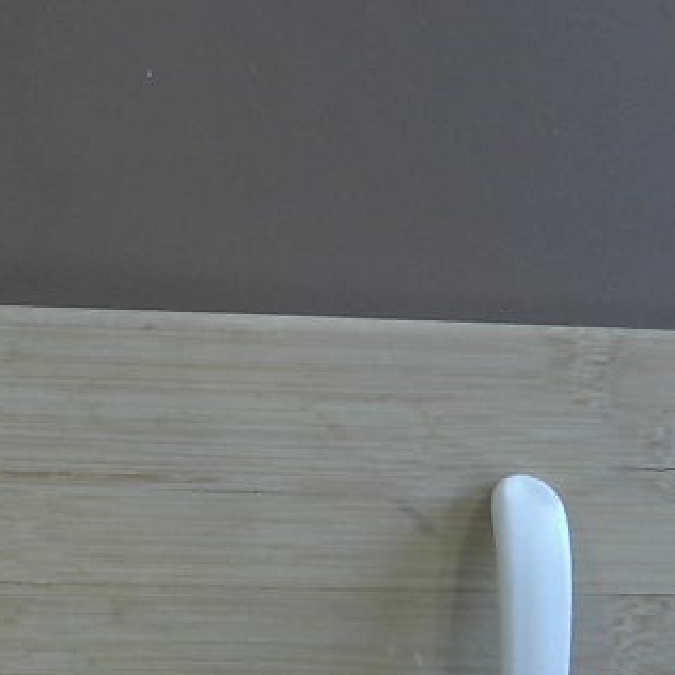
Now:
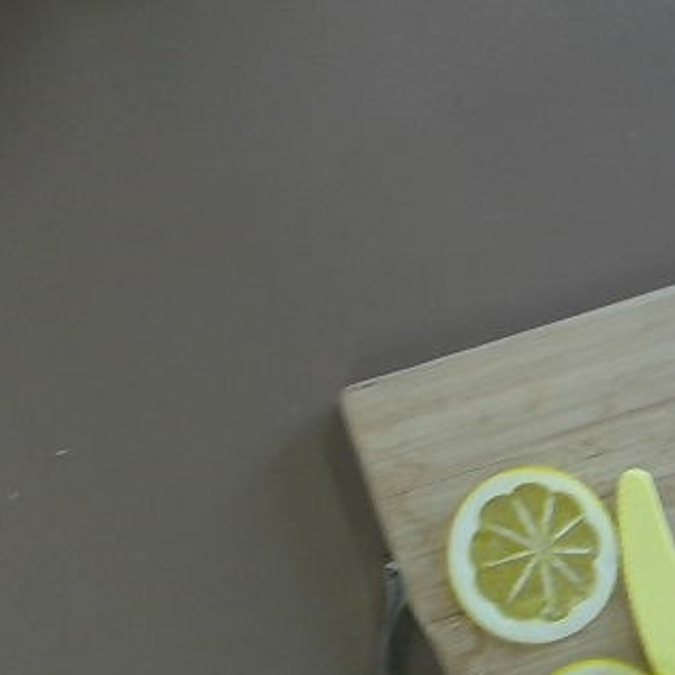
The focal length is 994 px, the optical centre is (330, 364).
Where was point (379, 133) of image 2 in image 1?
out of view
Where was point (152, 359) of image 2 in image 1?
out of view
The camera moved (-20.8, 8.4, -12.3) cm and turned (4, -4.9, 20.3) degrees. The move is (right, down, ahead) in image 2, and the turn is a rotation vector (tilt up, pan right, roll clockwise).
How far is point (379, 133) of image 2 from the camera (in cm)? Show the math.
In image 1: out of view, so can't triangulate
Depth by eye ≈ 37.9 cm
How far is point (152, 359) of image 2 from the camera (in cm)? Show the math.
In image 1: out of view, so can't triangulate
Depth by eye ≈ 36.6 cm
